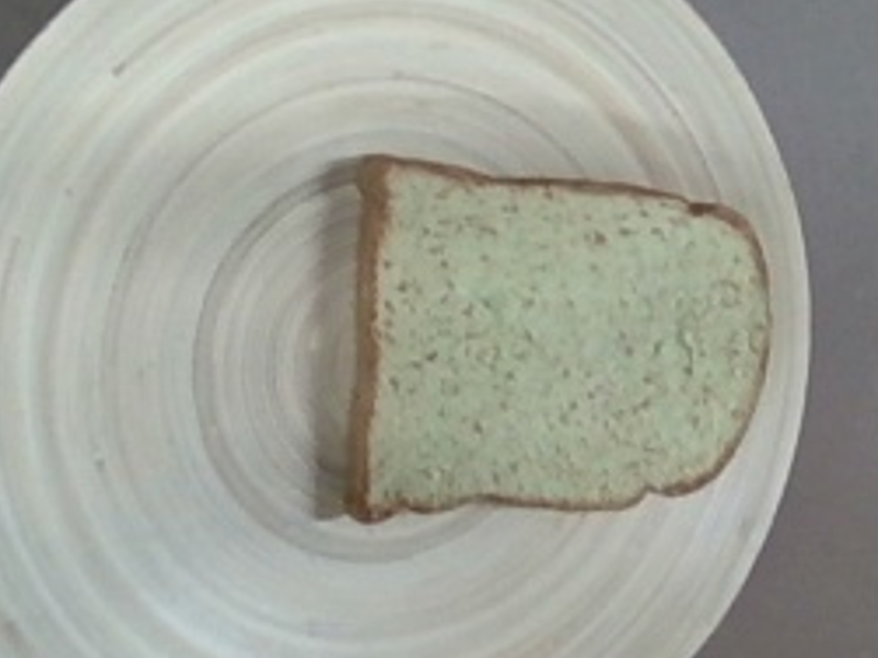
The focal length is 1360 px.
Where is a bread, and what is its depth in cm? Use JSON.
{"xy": [561, 334], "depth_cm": 45.3}
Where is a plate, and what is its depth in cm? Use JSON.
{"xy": [134, 281], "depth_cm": 40.6}
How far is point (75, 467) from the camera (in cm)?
40.3
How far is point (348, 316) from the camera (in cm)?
44.9
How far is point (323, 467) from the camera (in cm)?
45.3
